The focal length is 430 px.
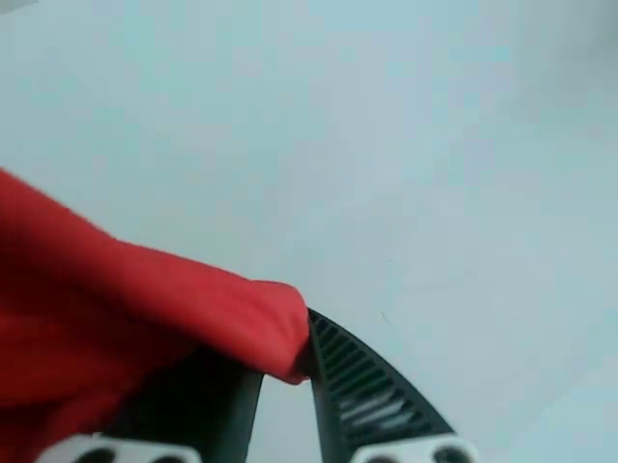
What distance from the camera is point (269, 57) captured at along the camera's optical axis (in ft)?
1.688

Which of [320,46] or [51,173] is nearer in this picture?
[51,173]

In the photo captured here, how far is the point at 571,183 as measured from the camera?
0.488 m

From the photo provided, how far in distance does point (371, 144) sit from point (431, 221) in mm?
108

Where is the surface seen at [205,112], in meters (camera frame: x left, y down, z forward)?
(0.125, -0.132, 0.482)

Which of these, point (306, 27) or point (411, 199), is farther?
point (306, 27)

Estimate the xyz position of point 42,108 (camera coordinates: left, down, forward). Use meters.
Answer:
(0.302, -0.135, 0.476)

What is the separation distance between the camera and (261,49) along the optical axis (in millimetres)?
517

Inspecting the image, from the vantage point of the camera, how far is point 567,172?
0.493 m

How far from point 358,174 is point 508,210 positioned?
16.5cm

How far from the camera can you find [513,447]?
0.386m

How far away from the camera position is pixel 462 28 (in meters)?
0.555

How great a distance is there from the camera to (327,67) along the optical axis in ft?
1.691

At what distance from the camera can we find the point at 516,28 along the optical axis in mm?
564

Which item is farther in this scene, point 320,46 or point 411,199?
point 320,46

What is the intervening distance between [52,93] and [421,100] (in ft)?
1.361

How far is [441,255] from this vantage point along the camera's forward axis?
443mm

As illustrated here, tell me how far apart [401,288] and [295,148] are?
0.613ft

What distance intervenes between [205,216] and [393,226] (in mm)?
192

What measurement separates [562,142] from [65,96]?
0.566m

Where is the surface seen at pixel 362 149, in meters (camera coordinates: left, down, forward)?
(-0.048, -0.090, 0.479)
